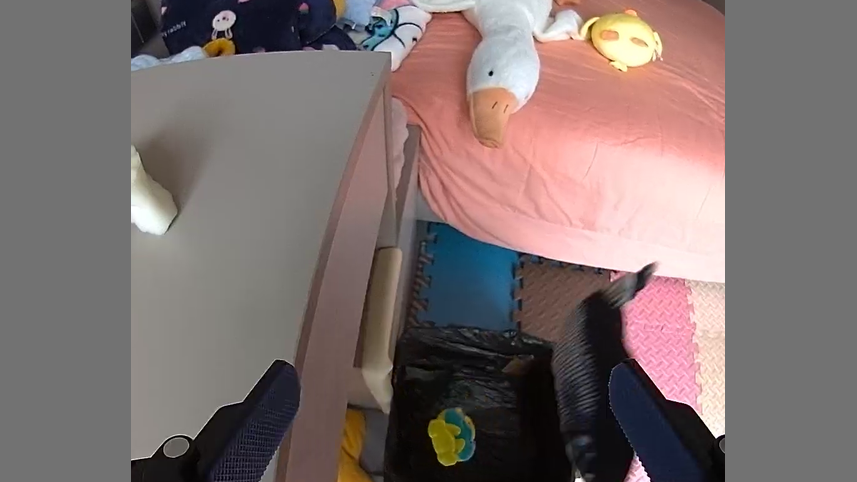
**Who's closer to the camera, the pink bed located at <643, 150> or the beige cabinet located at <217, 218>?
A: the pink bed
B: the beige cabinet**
B: the beige cabinet

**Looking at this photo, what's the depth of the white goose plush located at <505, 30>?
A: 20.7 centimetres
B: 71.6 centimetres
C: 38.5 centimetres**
B: 71.6 centimetres

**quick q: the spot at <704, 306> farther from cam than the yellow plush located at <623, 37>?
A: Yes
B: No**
A: Yes

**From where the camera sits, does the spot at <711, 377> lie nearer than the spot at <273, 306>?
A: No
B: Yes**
A: No

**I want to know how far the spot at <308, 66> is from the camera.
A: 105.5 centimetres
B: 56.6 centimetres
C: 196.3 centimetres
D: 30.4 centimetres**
D: 30.4 centimetres

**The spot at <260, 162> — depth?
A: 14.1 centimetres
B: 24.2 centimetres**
B: 24.2 centimetres

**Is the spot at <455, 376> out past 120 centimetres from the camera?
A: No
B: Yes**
A: No

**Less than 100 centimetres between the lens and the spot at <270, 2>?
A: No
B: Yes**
B: Yes

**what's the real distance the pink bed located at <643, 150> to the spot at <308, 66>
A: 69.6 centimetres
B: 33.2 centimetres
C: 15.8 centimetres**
A: 69.6 centimetres

